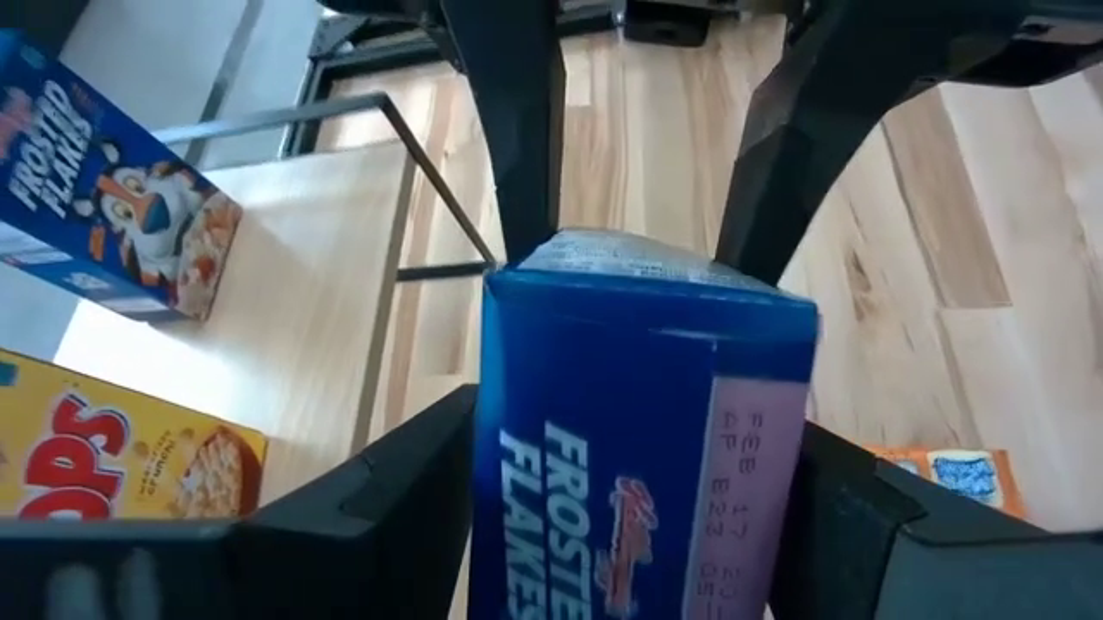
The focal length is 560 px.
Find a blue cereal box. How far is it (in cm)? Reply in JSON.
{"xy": [648, 350], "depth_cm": 6.8}
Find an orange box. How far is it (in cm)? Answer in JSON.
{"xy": [971, 472], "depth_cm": 20.1}
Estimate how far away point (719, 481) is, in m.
0.070
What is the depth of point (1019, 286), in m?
0.341
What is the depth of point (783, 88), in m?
0.110
